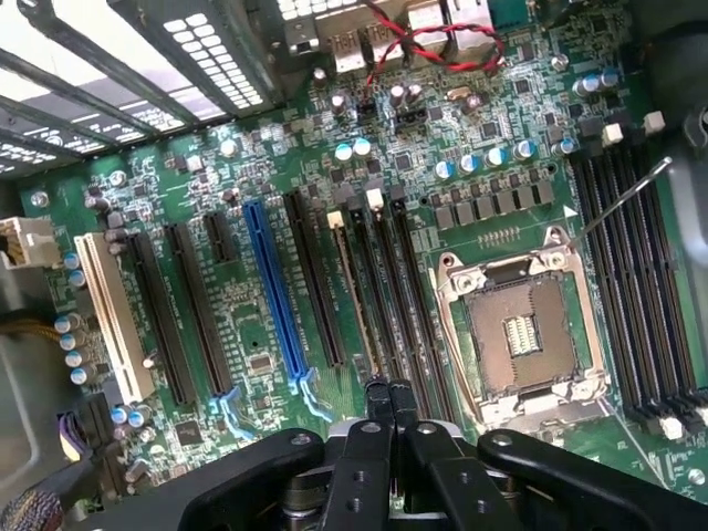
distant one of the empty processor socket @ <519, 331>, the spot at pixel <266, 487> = the empty processor socket @ <519, 331>
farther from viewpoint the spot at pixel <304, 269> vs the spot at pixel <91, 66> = the spot at pixel <304, 269>
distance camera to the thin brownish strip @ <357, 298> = 0.221 m
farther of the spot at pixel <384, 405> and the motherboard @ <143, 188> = the motherboard @ <143, 188>
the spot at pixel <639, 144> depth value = 0.210 m
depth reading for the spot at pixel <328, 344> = 0.216 m
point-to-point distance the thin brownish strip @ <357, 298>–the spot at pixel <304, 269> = 0.031 m
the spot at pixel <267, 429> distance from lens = 0.229 m
